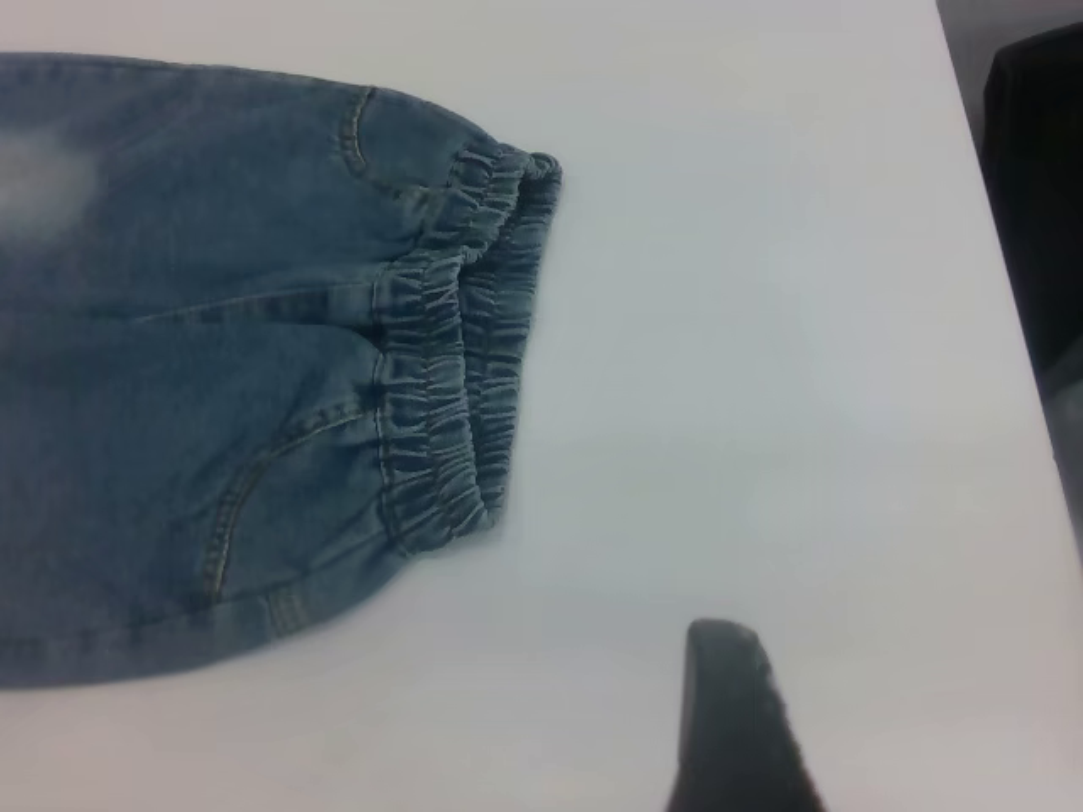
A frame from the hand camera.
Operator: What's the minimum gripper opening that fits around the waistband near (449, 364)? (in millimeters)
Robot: 68 mm.
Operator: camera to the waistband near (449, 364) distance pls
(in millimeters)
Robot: 498 mm.
